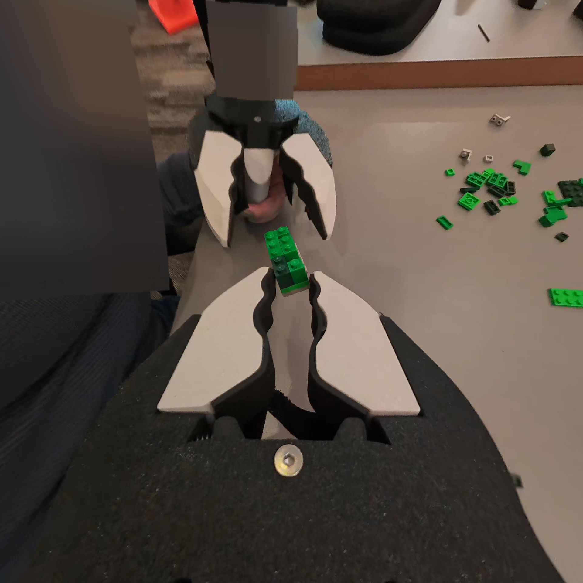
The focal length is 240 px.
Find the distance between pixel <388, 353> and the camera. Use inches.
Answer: 3.1
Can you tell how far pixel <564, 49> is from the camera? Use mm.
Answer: 295
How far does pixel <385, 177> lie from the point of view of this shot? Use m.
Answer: 0.291
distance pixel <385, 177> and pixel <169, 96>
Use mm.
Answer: 1788
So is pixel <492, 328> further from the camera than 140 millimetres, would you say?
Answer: yes
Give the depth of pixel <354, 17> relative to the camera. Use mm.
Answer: 309
